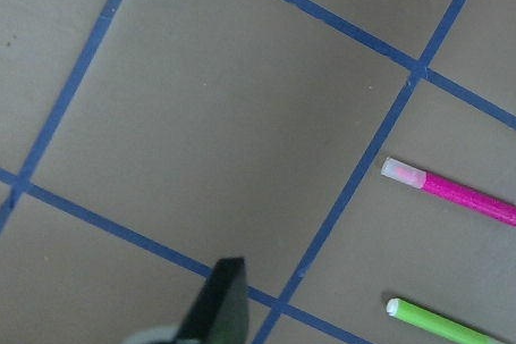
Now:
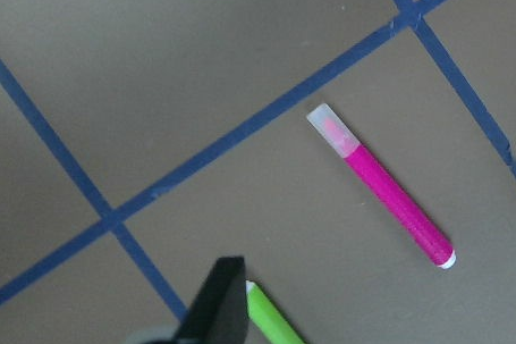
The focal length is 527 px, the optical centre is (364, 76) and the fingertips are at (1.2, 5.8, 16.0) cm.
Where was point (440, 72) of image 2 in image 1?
[457, 98]
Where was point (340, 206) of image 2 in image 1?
[431, 219]
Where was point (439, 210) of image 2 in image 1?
[499, 189]
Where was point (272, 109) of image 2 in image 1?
[354, 178]
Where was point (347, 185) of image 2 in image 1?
[429, 204]
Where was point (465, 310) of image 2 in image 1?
out of view
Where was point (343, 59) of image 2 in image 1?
[386, 122]
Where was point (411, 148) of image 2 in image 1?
[461, 158]
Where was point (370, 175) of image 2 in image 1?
[443, 191]
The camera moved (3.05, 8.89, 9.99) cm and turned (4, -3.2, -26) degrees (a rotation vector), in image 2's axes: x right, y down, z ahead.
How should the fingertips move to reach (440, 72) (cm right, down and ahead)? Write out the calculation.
In image 1: (457, 98)
Lens distortion: small
With the camera's turn undone = (457, 98) rotated by (-4, 3.2, 26) degrees = (460, 180)
Shift in y = 180 − 72 = 108 px
Pixels from centre = 180 − 76 = 104 px
Depth = (focal length × move down − pixels from centre × move ahead) ÷ shift = (527 × 8.89 − 104 × 9.99) ÷ 108 = (4685.03 − 1038.96) ÷ 108 = 3646.07 ÷ 108 = 33.8 cm
Right of the camera = (x − centre x) × depth ÷ focal length = (440 − 364) × 33.8 ÷ 527 = 4.9 cm
Down from the camera = (y − centre y) × depth ÷ focal length = (72 − 76) × 33.8 ÷ 527 = -0.3 cm
From the fingertips = (right, down, depth) − fingertips = (4.9, -0.3, 33.8) − (1.2, 5.8, 16.0) = (3.7, -6.1, 17.8) cm
Is that point where the fingertips would close? no
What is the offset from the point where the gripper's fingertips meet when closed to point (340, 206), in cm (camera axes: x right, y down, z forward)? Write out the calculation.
In image 1: (431, 219)
Lens distortion: small
With the camera's turn undone = (431, 219) rotated by (-4, 3.2, 26) degrees = (382, 281)
Shift in y = 281 − 206 = 75 px
Pixels from centre = 281 − 76 = 205 px
Depth = (focal length × move down − pixels from centre × move ahead) ÷ shift = (527 × 8.89 − 205 × 9.99) ÷ 75 = (4685.03 − 2047.95) ÷ 75 = 2637.08 ÷ 75 = 35.2 cm
Right of the camera = (x − centre x) × depth ÷ focal length = (340 − 364) × 35.2 ÷ 527 = -1.6 cm
Down from the camera = (y − centre y) × depth ÷ focal length = (206 − 76) × 35.2 ÷ 527 = 8.7 cm
From the fingertips = (right, down, depth) − fingertips = (-1.6, 8.7, 35.2) − (1.2, 5.8, 16.0) = (-2.8, 2.9, 19.2) cm
Is that point where the fingertips would close? no
